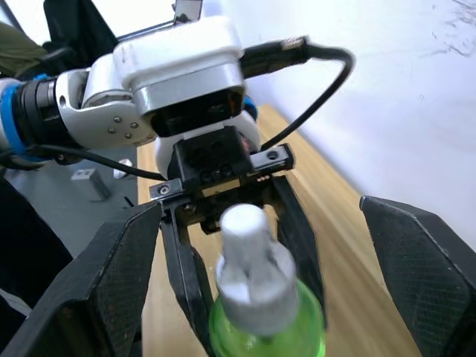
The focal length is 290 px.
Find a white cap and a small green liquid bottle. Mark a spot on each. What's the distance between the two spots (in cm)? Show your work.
White cap: pixel (256, 285), depth ≈ 9.1 cm
Small green liquid bottle: pixel (266, 315), depth ≈ 9.1 cm
Gap across the image ≈ 1.0 cm
Depth gap = 9.1 - 9.1 = 0.0 cm
Total distance = sqrt(gap across the image^2 + depth gap^2) = sqrt(1.0^2 + 0.0^2) = 1.0 cm
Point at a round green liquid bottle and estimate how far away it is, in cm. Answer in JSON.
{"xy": [301, 340], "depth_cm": 10.2}
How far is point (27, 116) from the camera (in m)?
0.200
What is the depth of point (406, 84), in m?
0.269
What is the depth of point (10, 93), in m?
0.198
